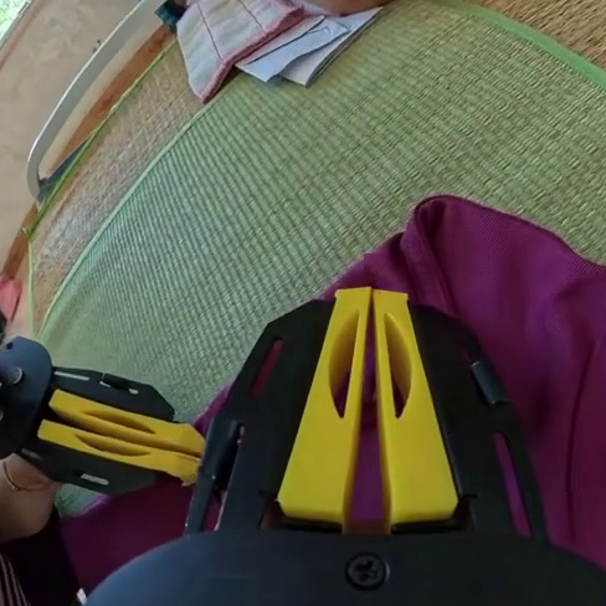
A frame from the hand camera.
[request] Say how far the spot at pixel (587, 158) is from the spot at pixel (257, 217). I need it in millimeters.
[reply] 212
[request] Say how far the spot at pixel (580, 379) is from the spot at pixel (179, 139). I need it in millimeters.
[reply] 395
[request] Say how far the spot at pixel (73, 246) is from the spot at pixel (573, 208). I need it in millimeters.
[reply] 548
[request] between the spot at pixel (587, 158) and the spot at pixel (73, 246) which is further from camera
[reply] spot at pixel (73, 246)
